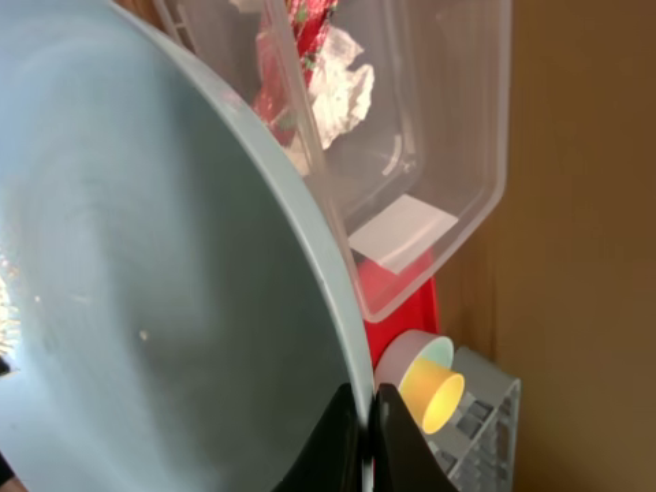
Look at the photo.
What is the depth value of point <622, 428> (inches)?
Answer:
~27.7 inches
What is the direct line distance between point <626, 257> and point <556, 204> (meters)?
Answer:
~0.107 meters
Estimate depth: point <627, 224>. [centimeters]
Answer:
~49.0 centimeters
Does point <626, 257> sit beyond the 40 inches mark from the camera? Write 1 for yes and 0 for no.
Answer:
0
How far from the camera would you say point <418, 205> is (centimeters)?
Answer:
~38.4 centimeters
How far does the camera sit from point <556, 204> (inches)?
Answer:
~21.4 inches
